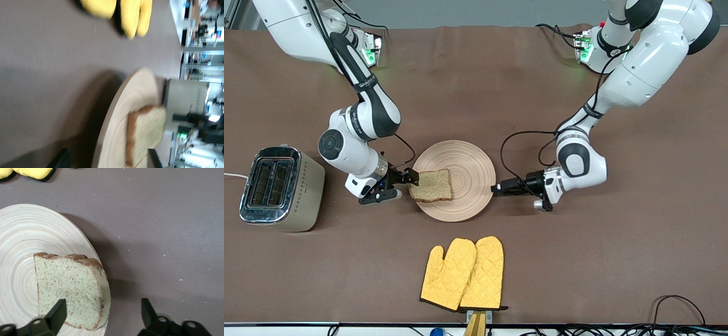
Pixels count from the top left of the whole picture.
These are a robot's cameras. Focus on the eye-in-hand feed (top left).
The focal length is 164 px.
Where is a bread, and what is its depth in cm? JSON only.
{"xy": [147, 131], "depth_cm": 34.6}
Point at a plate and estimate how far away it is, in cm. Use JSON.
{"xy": [126, 106], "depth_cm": 27.0}
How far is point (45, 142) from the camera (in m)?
0.155
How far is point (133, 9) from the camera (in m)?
0.245
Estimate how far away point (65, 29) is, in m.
0.163
